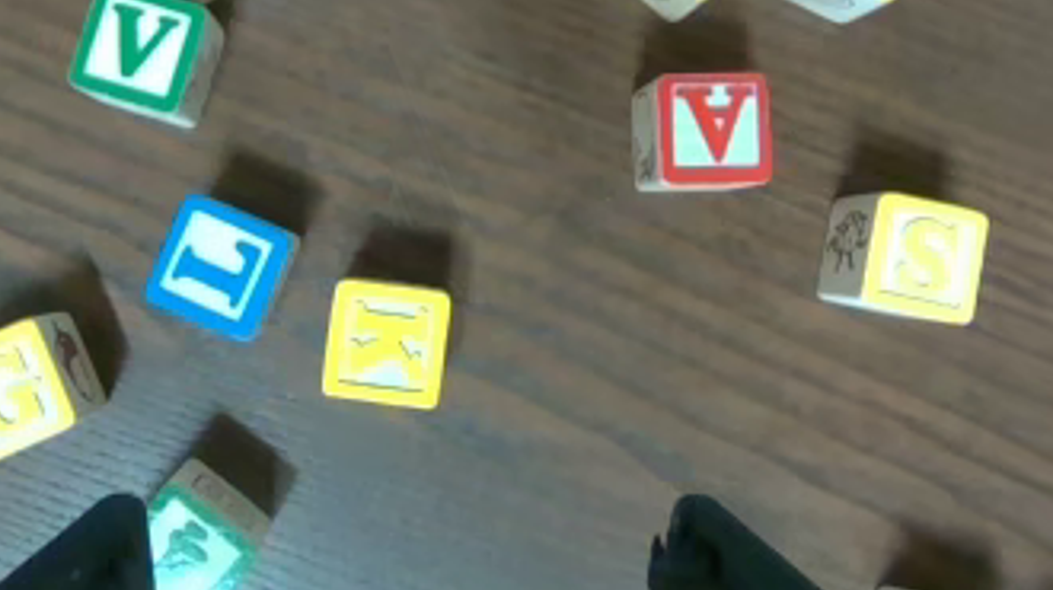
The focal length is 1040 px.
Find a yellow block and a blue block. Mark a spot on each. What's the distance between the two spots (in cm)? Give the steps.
Yellow block: pixel (394, 317), depth ≈ 26.6 cm
Blue block: pixel (221, 266), depth ≈ 26.6 cm
Difference in the image plane ≈ 4.6 cm
Depth difference = 26.6 − 26.6 = 0.0 cm
Straight-line distance = √(difference in the image plane² + depth difference²) = √(4.6² + 0.0²) = 4.6 cm
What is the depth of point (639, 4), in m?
0.303
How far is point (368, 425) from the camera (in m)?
0.295
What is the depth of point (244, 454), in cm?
29.4
